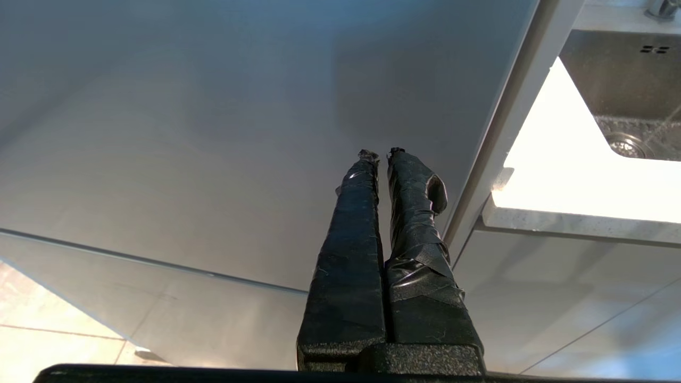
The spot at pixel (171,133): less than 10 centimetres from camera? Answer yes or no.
No.
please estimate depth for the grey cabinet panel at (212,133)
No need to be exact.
21 centimetres.
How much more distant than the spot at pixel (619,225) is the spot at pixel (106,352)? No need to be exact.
63 centimetres.
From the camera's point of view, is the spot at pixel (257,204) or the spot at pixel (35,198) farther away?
The spot at pixel (35,198).
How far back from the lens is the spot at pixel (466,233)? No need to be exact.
46 centimetres.
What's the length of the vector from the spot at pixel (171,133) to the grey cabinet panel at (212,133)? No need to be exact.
3 centimetres.
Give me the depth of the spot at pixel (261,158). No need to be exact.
22 centimetres.
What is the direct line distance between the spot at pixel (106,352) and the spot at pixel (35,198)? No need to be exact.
93 centimetres.
